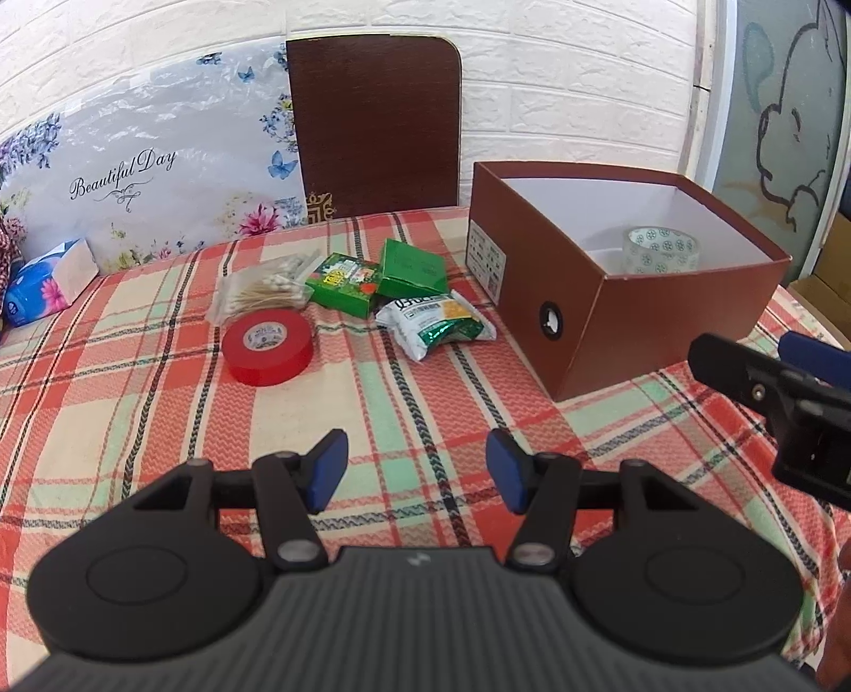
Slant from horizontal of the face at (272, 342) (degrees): 1
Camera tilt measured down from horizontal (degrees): 43
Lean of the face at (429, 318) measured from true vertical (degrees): 87
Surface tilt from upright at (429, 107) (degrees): 5
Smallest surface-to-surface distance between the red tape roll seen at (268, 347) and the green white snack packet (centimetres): 5
